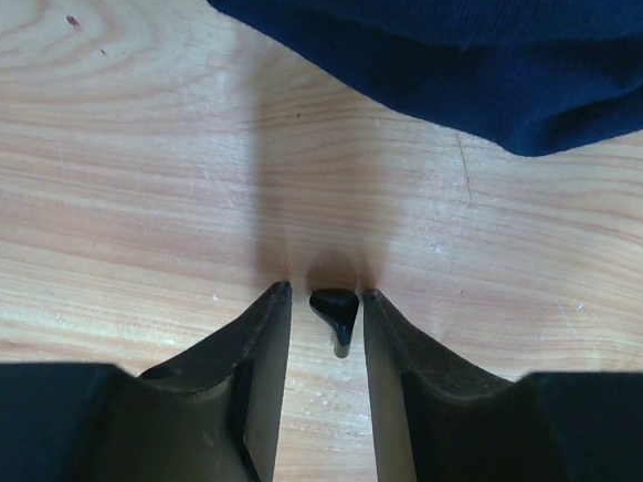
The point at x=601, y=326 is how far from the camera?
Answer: About 16cm.
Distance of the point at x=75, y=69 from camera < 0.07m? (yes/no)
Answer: no
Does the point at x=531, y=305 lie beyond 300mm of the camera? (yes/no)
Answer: no
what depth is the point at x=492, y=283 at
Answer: Roughly 15cm.
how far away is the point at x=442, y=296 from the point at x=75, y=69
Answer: I'd say 13cm.
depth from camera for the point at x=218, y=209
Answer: About 14cm from the camera.
